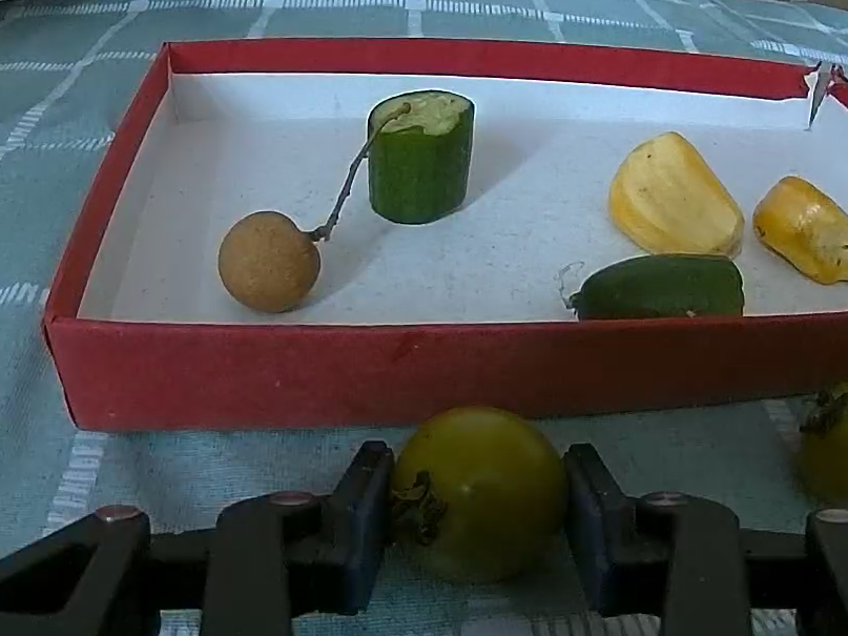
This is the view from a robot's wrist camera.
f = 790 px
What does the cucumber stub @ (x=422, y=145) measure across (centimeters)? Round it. Maybe 3 cm.
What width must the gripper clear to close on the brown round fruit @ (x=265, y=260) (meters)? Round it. Best guess: 0.03 m.
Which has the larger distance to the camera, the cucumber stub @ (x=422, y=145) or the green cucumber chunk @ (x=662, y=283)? The farther one is the cucumber stub.
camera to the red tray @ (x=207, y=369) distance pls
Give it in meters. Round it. Depth: 0.16 m.
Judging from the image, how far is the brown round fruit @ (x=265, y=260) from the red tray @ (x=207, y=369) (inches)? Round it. Estimated: 2 in.
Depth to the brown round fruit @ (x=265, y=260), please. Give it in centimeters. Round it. Roughly 20 cm from the viewpoint.
